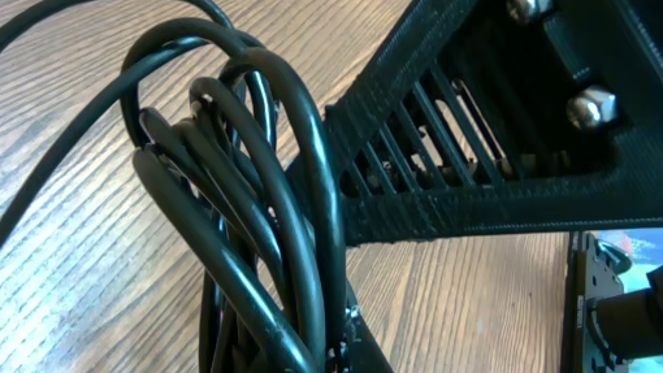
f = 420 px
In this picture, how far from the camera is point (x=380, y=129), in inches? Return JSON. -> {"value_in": 3.4}
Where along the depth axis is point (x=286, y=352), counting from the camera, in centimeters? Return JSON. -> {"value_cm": 7.1}
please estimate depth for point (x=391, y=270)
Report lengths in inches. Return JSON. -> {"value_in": 14.7}
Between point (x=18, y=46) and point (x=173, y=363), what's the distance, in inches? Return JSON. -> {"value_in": 9.4}
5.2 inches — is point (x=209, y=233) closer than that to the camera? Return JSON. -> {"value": true}
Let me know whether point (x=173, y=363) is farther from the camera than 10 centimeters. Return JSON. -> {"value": true}
